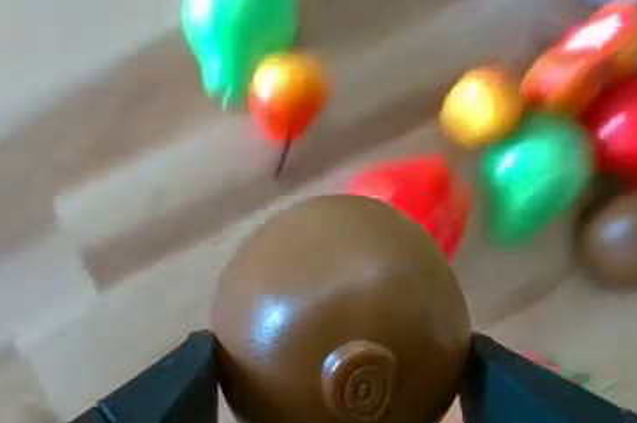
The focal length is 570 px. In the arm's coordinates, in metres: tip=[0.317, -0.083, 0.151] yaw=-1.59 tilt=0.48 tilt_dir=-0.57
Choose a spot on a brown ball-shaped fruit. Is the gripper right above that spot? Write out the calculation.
Brown ball-shaped fruit: pixel (339, 333)
Where the gripper would land: (335, 363)
Error right in the picture ≈ -0.007 m
Error up in the picture ≈ 0.007 m
Picture right, in the arm's axes = (cos(yaw), sin(yaw)) = (cos(-1.59), sin(-1.59)) = (-0.019, -1.000)
Picture up, in the arm's axes = (-sin(yaw), cos(yaw)) = (1.000, -0.019)
Move = error right * picture right + error up * picture up = -0.007 * (-0.019, -1.000) + 0.007 * (1.000, -0.019) = (0.007, 0.007) m
Goal = tip + move = (0.317, -0.083) + (0.007, 0.007) = (0.324, -0.076) m
Length of the move = sqrt(0.007^2 + 0.007^2) = 0.010 m
Lined up (within 0.02 m)? 0.010 < 0.02, so yes
